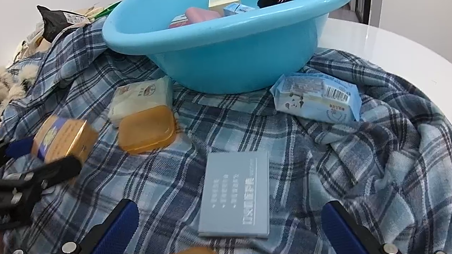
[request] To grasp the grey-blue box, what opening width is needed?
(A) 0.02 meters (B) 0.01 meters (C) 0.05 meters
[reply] C
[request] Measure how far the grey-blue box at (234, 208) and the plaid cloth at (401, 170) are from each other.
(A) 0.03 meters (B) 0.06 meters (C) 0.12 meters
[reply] C
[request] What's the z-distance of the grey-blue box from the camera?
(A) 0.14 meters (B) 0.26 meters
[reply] A
